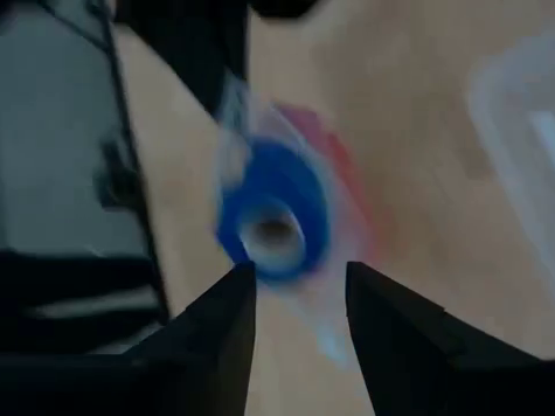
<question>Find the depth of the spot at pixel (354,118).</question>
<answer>0.343 m</answer>
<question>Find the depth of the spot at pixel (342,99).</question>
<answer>0.350 m</answer>
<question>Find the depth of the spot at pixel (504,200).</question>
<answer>0.285 m</answer>
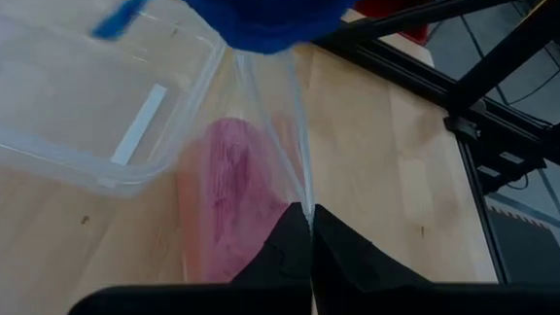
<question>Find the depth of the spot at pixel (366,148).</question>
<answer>0.377 m</answer>
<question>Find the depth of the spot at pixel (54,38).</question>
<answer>0.289 m</answer>
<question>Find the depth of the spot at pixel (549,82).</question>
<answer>3.495 m</answer>
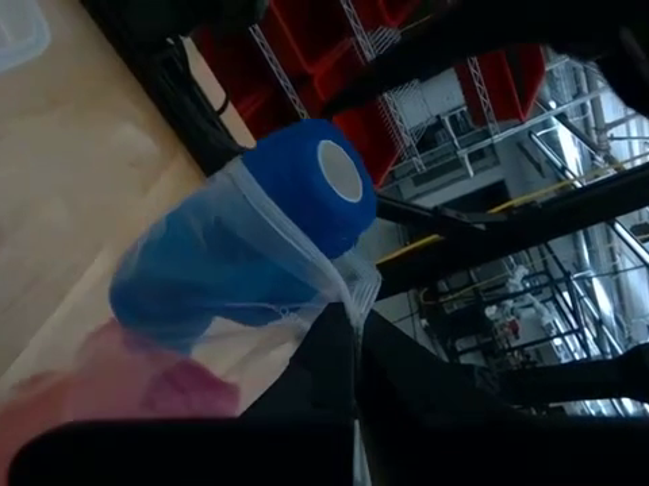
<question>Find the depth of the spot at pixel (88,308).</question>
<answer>0.259 m</answer>
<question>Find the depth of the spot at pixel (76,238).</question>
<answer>0.270 m</answer>
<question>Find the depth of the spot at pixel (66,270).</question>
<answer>0.255 m</answer>
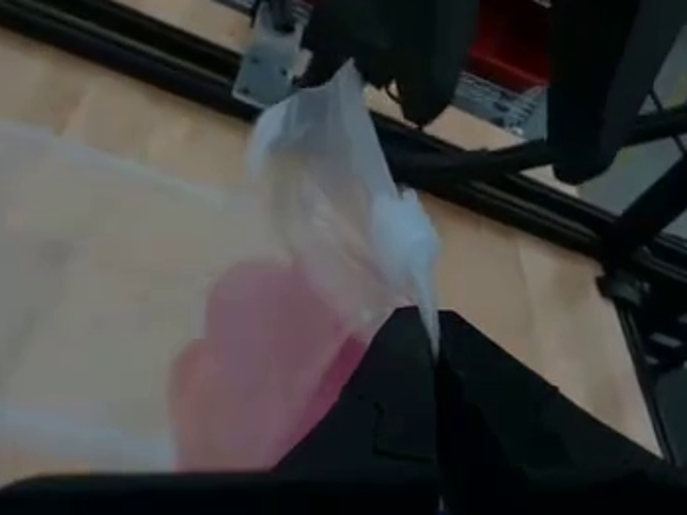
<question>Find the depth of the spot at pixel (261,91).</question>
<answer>0.585 m</answer>
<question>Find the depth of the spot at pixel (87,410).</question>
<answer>0.369 m</answer>
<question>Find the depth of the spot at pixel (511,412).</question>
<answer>0.069 m</answer>
